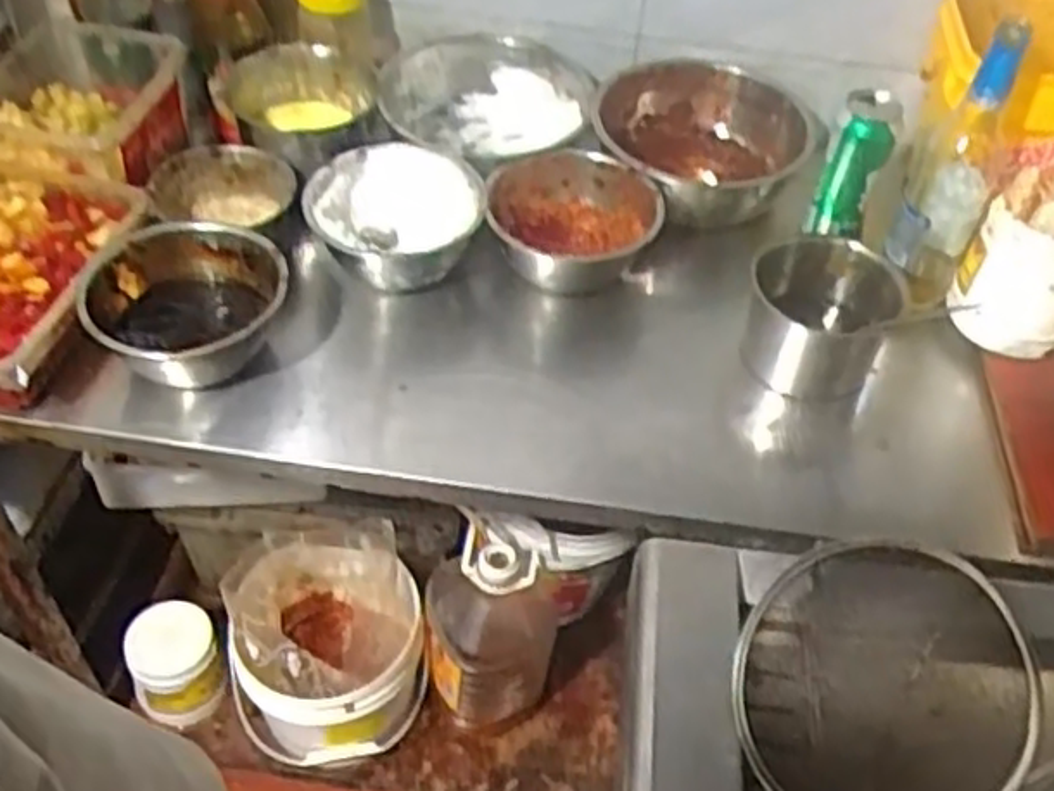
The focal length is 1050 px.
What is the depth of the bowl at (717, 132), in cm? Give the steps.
Edges: (593, 126), (814, 126)
Actual size: about 25.8 cm
Size in the image = 814 - 593 = 221 px
Depth = focal length * actual size / size in the image = 1050 * 25.8 / 221 = 122.6 cm
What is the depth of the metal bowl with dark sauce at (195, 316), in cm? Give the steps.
Edges: (74, 304), (283, 304)
Actual size: about 19.2 cm
Size in the image = 283 - 74 = 209 px
Depth = focal length * actual size / size in the image = 1050 * 19.2 / 209 = 96.5 cm
